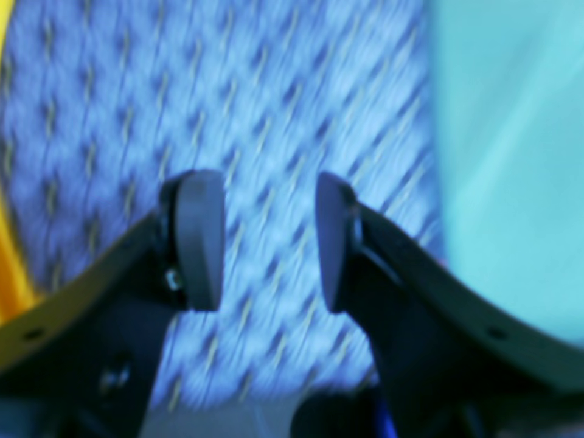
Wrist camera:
Answer this for the image: the point at [422, 75] closer to the camera than the point at [418, 331]? (Y/N) N.
delta depth the point at [387, 199] vs the point at [404, 386]? [mm] By about 138 mm.
Let me check the distance from the point at [418, 331] to the point at [387, 199]. [mm] It's about 152 mm.
How far away does the point at [69, 87] sit from the point where this was shot? [mm] 167 mm from the camera.
What's the distance from my viewpoint to the point at [274, 416]? [mm] Its depth is about 184 mm.
Please tell me the depth of the point at [302, 196] as seen from the camera. [mm] The camera is 197 mm from the point at [302, 196].
